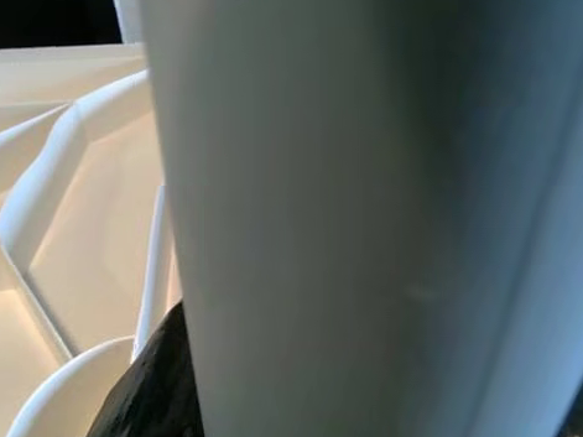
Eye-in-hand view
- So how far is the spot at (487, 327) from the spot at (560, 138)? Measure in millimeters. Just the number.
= 20
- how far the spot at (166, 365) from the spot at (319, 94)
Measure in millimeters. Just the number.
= 41
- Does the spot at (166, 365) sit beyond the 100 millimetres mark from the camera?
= No
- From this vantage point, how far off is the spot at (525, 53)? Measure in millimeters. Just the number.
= 41
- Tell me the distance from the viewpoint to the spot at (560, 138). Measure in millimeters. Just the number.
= 44
